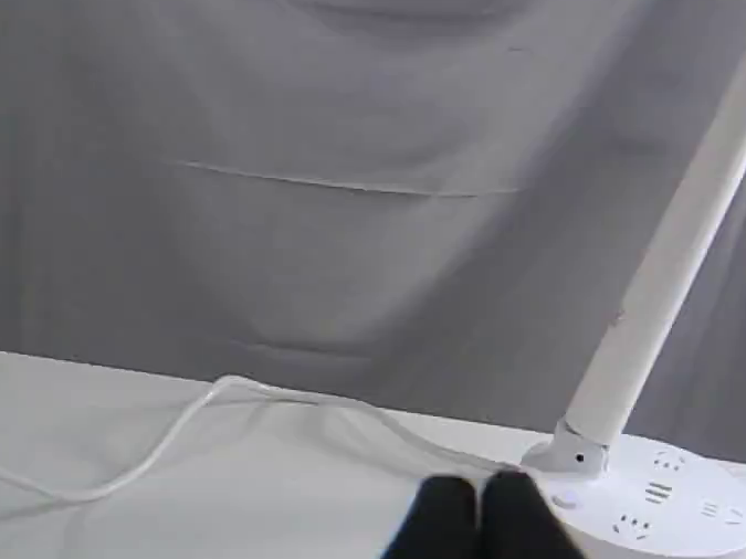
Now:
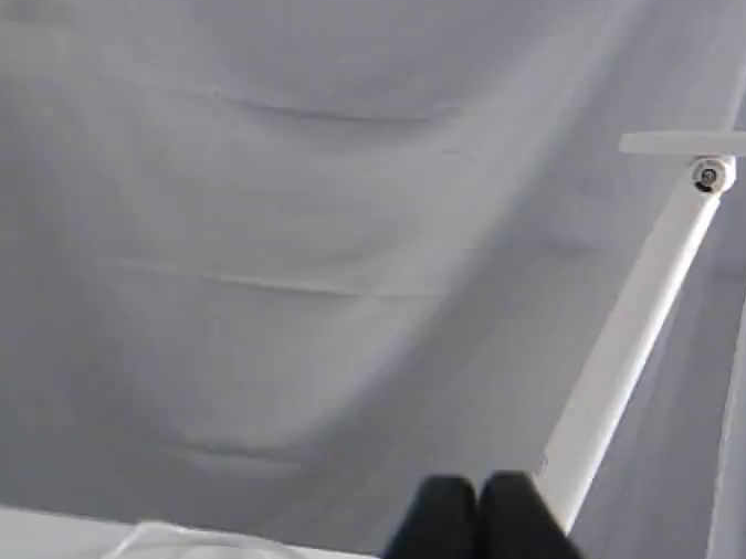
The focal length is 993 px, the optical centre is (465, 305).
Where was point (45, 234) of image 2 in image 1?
[119, 134]
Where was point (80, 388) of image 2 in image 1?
[155, 286]
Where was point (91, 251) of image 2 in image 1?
[163, 151]
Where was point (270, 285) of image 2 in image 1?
[337, 185]
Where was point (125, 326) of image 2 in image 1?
[198, 225]
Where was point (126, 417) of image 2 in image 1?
[200, 314]
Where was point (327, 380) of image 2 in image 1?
[394, 280]
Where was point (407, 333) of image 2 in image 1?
[473, 233]
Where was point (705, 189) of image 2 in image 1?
out of view
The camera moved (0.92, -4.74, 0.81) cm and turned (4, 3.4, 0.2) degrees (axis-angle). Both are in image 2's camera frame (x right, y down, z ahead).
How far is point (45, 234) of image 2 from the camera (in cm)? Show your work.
Match in image 1: (119, 134)
Lens distortion: small
With the camera's turn undone = (119, 134) rotated by (-4, -3.4, -0.2) degrees = (55, 203)
Parallax in y = 203 - 234 = -31 px
Pixels from centre = 203 - 305 = -102 px
Depth = (focal length * move down - pixels from centre * move ahead) / parallax = (993 * (-4.74) - (-102) * 0.81) / (-31) = (-4706.82 - (-82.62)) / (-31) = -4624.2 / (-31) = 149.2 cm
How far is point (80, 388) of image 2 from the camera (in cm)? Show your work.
Match in image 1: (155, 286)
Lens distortion: small
With the camera's turn undone = (155, 286) rotated by (-4, -3.4, -0.2) degrees = (89, 357)
Parallax in y = 357 - 388 = -31 px
Pixels from centre = 357 - 305 = 52 px
Depth = (focal length * move down - pixels from centre * move ahead) / parallax = (993 * (-4.74) - 52 * 0.81) / (-31) = (-4706.82 - 42.12) / (-31) = -4748.94 / (-31) = 153.2 cm
